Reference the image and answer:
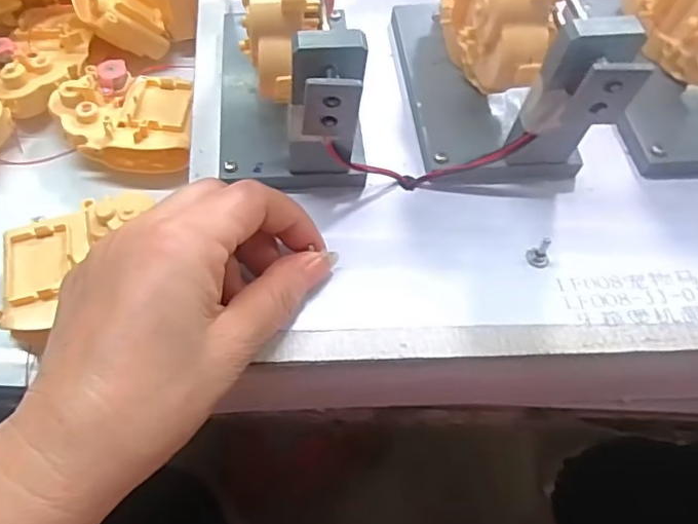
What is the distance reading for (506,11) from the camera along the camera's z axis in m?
0.237

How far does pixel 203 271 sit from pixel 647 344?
0.582 feet

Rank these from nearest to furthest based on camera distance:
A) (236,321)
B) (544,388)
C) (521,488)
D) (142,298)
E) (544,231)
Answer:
1. (142,298)
2. (236,321)
3. (544,231)
4. (544,388)
5. (521,488)

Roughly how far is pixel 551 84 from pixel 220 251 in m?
0.144

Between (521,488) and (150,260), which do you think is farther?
(521,488)

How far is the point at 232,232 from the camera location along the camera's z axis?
0.660 ft

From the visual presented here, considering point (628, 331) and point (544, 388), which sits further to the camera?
point (544, 388)

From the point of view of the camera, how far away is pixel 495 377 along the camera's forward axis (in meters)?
0.304

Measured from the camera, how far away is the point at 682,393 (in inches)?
12.26

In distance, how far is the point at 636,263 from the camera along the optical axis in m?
0.269

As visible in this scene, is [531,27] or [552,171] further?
[552,171]

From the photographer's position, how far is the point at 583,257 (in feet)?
0.878

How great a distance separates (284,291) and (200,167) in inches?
3.50

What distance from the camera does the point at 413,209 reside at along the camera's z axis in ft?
0.880

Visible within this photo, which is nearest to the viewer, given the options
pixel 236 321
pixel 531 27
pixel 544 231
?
pixel 236 321

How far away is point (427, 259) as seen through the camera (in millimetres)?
259

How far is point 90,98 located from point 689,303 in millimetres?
326

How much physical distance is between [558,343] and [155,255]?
0.531 feet

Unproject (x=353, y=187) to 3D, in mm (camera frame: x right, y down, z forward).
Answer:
(1, -36, 273)

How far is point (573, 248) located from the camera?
0.269m

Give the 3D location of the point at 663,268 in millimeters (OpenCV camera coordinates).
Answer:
(129, 1, 270)

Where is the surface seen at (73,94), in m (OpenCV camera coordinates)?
(-0.173, -0.105, 0.328)

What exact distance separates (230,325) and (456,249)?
0.111 metres
